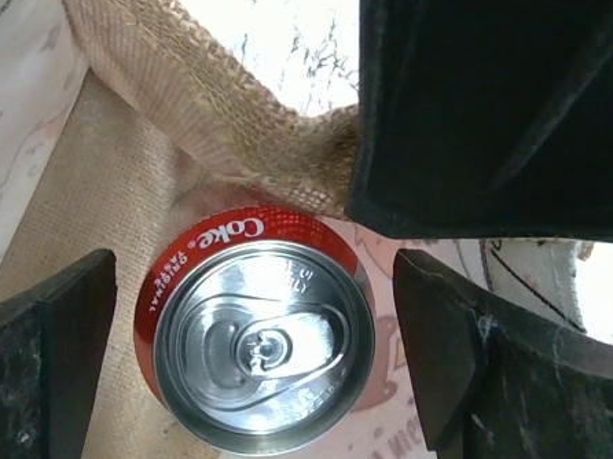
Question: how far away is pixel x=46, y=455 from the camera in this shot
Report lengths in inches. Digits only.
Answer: 4.0

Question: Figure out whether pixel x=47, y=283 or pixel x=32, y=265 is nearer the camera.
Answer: pixel x=47, y=283

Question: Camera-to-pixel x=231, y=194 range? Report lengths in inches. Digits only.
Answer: 8.8

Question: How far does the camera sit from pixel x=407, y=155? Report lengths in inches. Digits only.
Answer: 3.6

